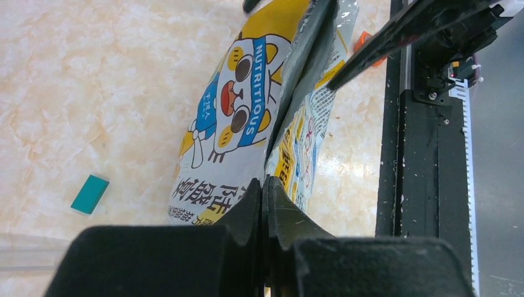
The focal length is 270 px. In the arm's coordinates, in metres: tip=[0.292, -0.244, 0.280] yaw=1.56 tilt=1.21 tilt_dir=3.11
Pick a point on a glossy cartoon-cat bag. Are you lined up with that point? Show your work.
Glossy cartoon-cat bag: pixel (248, 91)
Where the gripper would land, going straight down: (254, 220)
Error right in the picture ≈ -0.012 m
Error up in the picture ≈ 0.089 m
Picture right, in the arm's axes = (cos(yaw), sin(yaw)) = (cos(1.56), sin(1.56)) = (0.011, 1.000)
Picture up, in the arm's axes = (-sin(yaw), cos(yaw)) = (-1.000, 0.011)
Move = error right × picture right + error up × picture up = -0.012 × (0.011, 1.000) + 0.089 × (-1.000, 0.011) = (-0.089, -0.011) m
Target = tip + move = (0.292, -0.244) + (-0.089, -0.011) = (0.203, -0.255) m
Distance to move = √((-0.089)² + (-0.011)²) = 0.090 m
Lined up (within 0.02 m)? 0.090 ≥ 0.02, so no
